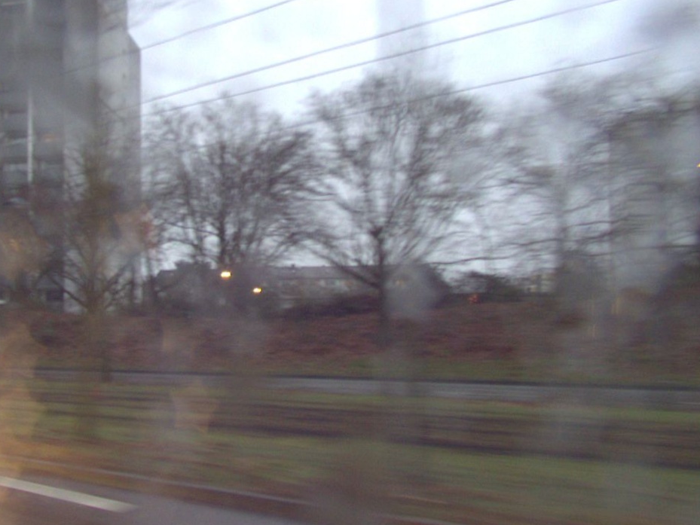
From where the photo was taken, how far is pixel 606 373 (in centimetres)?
2511

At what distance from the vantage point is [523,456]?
8536 mm

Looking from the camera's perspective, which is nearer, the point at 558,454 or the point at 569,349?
the point at 558,454

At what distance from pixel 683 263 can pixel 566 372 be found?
807cm

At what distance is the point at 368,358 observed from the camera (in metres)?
29.6

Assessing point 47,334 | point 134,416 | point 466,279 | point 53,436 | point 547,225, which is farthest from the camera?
point 47,334

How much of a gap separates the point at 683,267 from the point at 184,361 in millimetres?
20096

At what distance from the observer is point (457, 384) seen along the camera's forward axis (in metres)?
24.6

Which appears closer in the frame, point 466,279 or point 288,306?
point 466,279

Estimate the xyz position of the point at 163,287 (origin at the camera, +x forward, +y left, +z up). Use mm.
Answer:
(34671, 8817, -1115)

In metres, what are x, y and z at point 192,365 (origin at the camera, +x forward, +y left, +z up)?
(32.37, 6.93, -4.39)

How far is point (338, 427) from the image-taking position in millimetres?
10974

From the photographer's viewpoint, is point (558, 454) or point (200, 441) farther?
point (200, 441)

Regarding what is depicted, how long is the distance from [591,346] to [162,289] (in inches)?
733

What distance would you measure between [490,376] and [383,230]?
8385mm

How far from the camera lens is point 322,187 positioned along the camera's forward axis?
1113 inches

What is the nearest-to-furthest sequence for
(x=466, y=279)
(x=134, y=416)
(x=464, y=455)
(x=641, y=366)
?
1. (x=464, y=455)
2. (x=134, y=416)
3. (x=641, y=366)
4. (x=466, y=279)

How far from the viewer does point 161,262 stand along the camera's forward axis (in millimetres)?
34523

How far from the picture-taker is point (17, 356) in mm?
38378

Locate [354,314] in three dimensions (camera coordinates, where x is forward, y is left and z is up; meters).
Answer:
(34.85, -0.13, -2.32)

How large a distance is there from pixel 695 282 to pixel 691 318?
298cm

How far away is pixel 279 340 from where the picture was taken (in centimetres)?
3308

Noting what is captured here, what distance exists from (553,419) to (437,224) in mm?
19689
